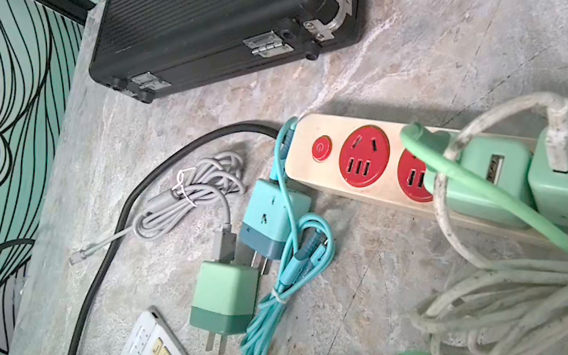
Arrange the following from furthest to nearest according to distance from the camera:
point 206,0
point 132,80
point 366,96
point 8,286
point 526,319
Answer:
point 8,286 → point 132,80 → point 206,0 → point 366,96 → point 526,319

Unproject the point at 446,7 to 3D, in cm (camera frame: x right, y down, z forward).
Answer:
(11.3, -11.1, 27.1)

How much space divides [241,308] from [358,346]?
9.3cm

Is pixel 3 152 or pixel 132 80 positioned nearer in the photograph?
pixel 132 80

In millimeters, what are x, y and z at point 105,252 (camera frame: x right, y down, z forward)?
(-179, 76, 485)

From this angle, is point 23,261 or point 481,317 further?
point 23,261

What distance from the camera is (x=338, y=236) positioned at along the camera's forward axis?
280mm

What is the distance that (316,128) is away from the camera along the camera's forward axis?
0.281 m

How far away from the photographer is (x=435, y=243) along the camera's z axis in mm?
228

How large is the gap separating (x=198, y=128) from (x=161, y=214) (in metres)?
0.088

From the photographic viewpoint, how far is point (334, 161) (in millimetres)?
262

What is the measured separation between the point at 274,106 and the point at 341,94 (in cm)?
7.0

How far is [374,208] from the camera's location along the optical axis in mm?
265

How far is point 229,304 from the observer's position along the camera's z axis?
298mm

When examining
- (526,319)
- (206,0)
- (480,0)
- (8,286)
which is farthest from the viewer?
(8,286)

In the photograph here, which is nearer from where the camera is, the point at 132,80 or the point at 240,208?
the point at 240,208

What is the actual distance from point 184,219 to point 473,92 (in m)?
0.278

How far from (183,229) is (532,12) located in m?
0.329

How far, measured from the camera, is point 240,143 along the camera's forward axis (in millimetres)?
381

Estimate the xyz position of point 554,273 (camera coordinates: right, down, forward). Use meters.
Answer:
(0.092, 0.031, 0.120)

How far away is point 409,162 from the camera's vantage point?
0.730 feet

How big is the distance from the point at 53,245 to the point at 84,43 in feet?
0.946

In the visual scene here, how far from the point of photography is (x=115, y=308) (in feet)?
1.447
